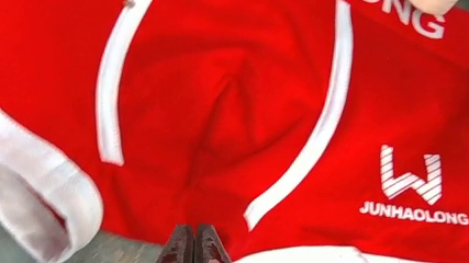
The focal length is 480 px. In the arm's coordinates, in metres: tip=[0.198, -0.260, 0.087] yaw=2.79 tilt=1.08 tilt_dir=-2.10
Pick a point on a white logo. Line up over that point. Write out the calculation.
White logo: pixel (395, 185)
Going straight down, the gripper lands at: (147, 242)
Offset right in the image ≈ 0.138 m
Offset up in the image ≈ 0.030 m
Image right, in the arm's axes = (cos(yaw), sin(yaw)) = (cos(2.79), sin(2.79)) = (-0.939, 0.344)
Image up, in the arm's axes = (-sin(yaw), cos(yaw)) = (-0.344, -0.939)
Move = offset right × image right + offset up × image up = 0.138 × (-0.939, 0.344) + 0.030 × (-0.344, -0.939) = (-0.140, 0.019) m
Target = tip + move = (0.198, -0.260) + (-0.140, 0.019) = (0.058, -0.241) m
Length of the move = √((-0.140)² + 0.019²) = 0.141 m
Lined up to begin with (within 0.02 m)? 0.141 ≥ 0.02, so no
